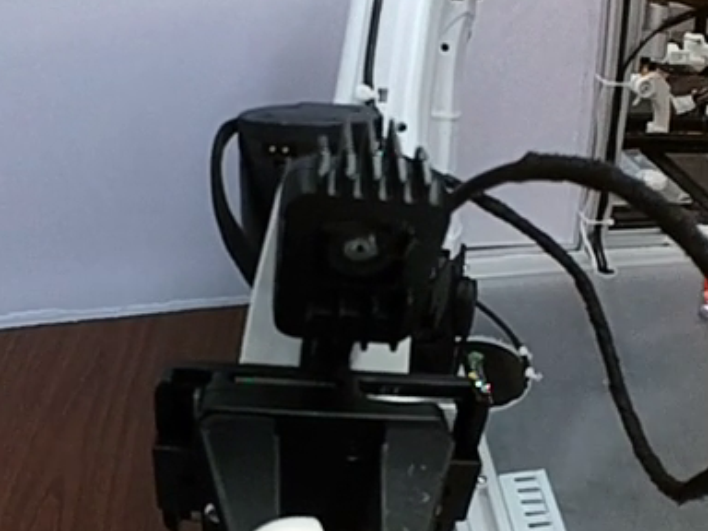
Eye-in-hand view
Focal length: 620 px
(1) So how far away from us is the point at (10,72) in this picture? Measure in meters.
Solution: It's 0.576 m away.
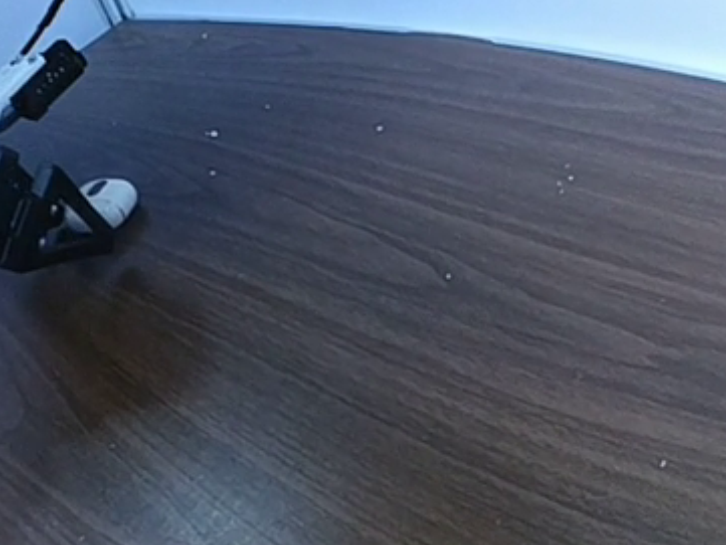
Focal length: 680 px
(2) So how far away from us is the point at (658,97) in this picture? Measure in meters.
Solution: It's 0.423 m away.
